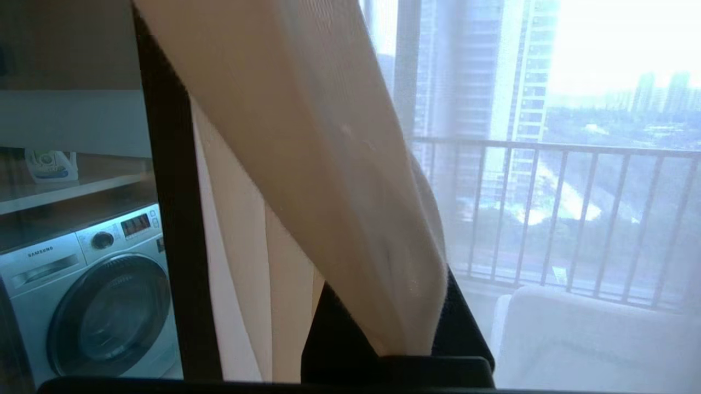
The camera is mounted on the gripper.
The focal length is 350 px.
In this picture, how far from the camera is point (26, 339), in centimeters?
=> 107.8 cm
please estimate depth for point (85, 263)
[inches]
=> 47.7 in
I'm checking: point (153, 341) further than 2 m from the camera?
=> no
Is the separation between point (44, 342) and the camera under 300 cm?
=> yes
